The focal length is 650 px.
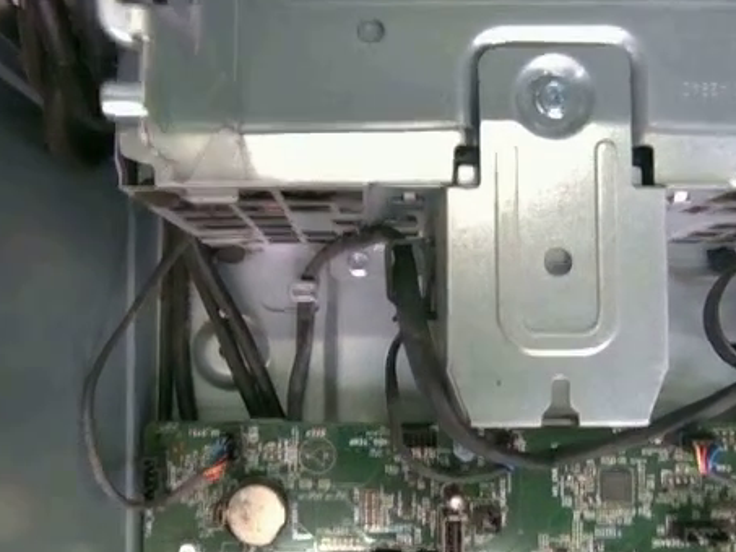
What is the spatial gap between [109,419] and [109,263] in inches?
1.91

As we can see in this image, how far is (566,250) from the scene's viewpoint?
14.2 cm

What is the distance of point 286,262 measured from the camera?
0.239m

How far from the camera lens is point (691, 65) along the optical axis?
0.481ft

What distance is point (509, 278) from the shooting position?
141mm

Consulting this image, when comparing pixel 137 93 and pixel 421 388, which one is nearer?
pixel 137 93

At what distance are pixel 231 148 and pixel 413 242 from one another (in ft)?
0.166

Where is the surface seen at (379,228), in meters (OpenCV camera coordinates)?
(0.003, -0.014, 0.189)

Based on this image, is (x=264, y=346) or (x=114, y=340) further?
(x=264, y=346)

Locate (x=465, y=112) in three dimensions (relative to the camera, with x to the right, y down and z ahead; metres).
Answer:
(0.021, -0.036, 0.145)

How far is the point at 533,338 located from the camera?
0.457 ft

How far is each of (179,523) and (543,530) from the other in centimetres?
12.4

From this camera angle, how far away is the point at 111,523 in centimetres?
19.5

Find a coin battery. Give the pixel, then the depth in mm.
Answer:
[254,512], 209 mm

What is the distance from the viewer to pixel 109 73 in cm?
14.2

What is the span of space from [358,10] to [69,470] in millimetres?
137

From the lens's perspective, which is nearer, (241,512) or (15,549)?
(15,549)

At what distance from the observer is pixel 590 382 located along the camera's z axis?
13.9cm
